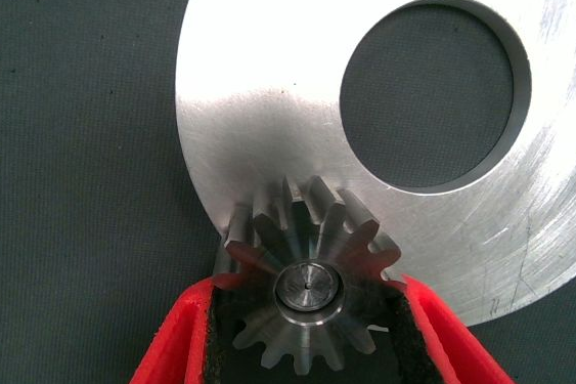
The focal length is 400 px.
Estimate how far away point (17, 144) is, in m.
0.11
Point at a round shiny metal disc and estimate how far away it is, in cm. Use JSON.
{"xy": [278, 16], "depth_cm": 9.4}
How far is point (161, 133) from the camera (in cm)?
10.7
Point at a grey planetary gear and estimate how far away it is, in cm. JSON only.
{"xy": [306, 255], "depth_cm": 8.3}
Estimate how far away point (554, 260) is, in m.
0.11
